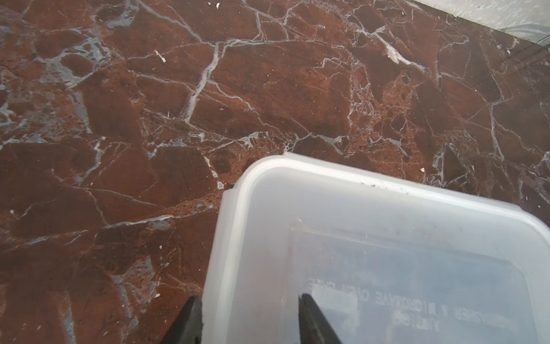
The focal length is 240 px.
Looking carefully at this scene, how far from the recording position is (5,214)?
0.124 m

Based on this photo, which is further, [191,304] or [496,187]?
[496,187]

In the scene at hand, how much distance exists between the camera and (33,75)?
0.148 meters

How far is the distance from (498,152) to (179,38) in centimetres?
42.8

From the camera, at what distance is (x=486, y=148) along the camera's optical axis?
0.349 m

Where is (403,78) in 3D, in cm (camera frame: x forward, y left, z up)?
(31.5, -15.8, 10.9)

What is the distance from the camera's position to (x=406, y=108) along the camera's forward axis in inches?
11.85

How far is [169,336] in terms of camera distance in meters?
0.070

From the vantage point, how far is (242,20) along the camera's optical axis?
9.24 inches

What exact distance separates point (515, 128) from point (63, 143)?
0.561 m

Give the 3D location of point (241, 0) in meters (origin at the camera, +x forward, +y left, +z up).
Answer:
(0.241, 0.035, 0.163)

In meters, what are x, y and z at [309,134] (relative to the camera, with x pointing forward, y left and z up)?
(0.232, -0.031, 0.034)

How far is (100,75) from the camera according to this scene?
6.54 inches

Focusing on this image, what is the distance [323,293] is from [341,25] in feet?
0.938

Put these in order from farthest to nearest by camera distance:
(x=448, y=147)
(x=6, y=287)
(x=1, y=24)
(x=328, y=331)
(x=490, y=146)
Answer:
(x=490, y=146) → (x=448, y=147) → (x=1, y=24) → (x=6, y=287) → (x=328, y=331)

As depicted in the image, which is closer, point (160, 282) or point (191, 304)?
point (191, 304)

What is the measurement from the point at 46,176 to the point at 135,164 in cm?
5.2

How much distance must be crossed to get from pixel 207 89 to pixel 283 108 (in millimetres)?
72

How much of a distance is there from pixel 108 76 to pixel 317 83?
19.2 cm

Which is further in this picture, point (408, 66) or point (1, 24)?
point (408, 66)

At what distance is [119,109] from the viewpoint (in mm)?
166

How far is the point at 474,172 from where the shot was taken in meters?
0.323

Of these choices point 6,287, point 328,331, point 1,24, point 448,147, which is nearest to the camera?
point 328,331
